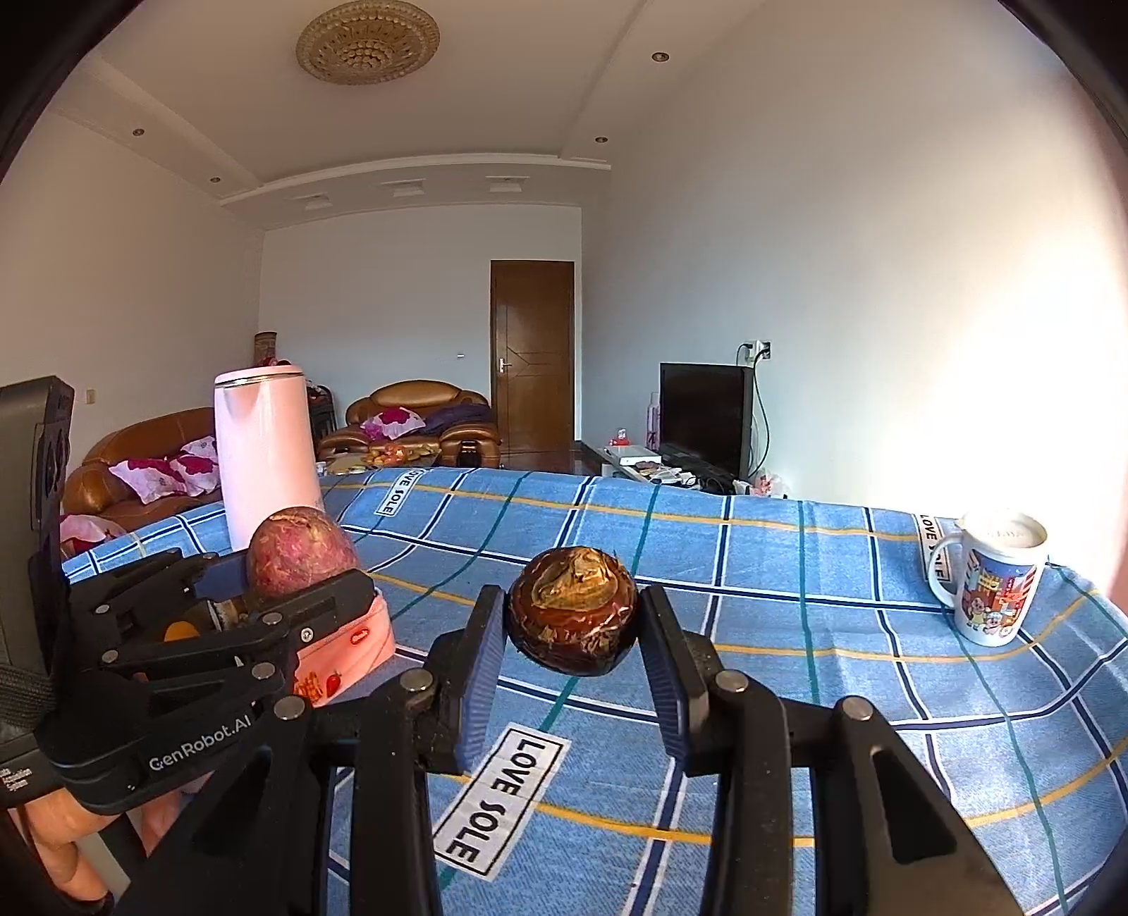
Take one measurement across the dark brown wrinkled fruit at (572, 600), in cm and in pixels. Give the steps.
Actual size ≈ 3.4 cm
Edge pixels: (565, 673), (579, 546)
Size in pixels = √((579 - 565)² + (673 - 546)²) = 128 px
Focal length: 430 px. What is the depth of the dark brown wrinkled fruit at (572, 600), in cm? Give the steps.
Depth = focal length · actual size / size in pixels = 430 · 3.4 / 128 = 11.4 cm
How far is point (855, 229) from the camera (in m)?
0.970
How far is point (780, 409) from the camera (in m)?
1.532
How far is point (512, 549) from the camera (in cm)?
42.8
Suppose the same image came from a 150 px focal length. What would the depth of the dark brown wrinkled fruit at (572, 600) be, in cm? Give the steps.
Depth = focal length · actual size / size in pixels = 150 · 3.4 / 128 = 4.0 cm
